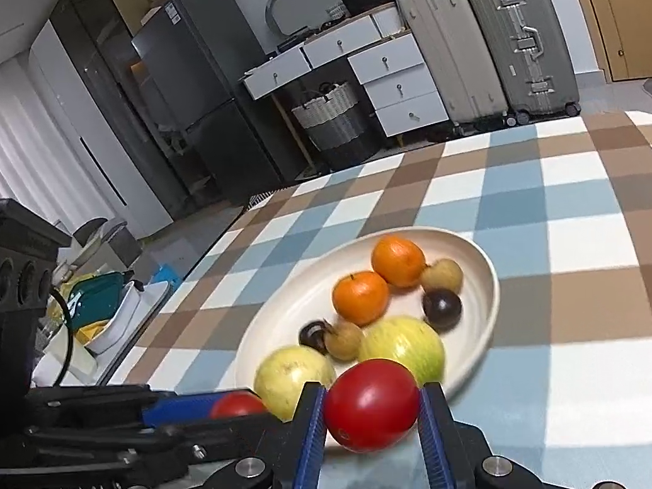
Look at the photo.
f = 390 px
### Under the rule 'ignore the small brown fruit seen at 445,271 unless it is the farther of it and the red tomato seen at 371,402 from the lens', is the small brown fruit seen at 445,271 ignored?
no

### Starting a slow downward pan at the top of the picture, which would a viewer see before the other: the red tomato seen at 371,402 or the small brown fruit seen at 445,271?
the small brown fruit

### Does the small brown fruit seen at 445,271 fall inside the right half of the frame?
yes

